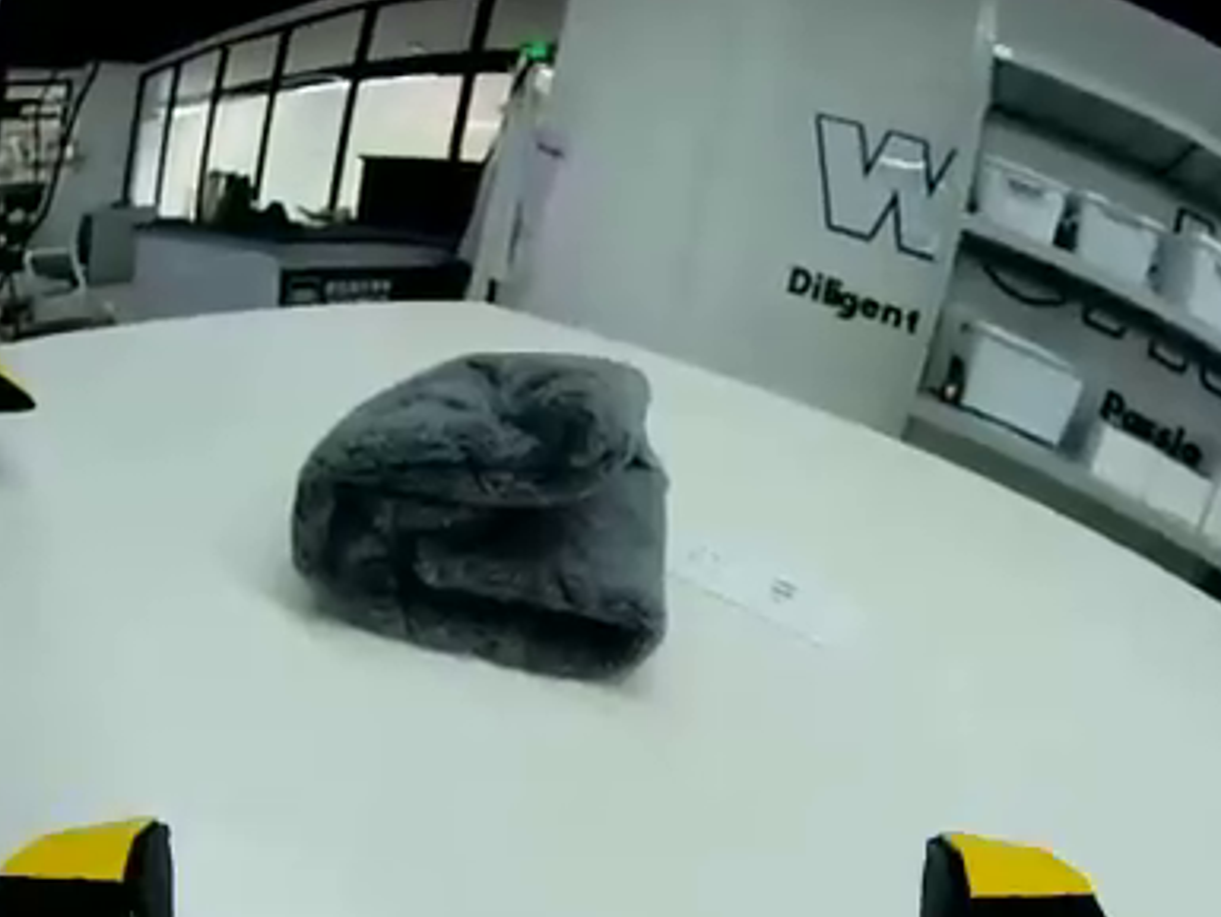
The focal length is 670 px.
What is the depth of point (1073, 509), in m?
1.776
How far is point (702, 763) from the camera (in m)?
0.211
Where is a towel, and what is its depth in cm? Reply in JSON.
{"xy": [493, 506], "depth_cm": 24.2}
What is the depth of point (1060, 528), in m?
0.613
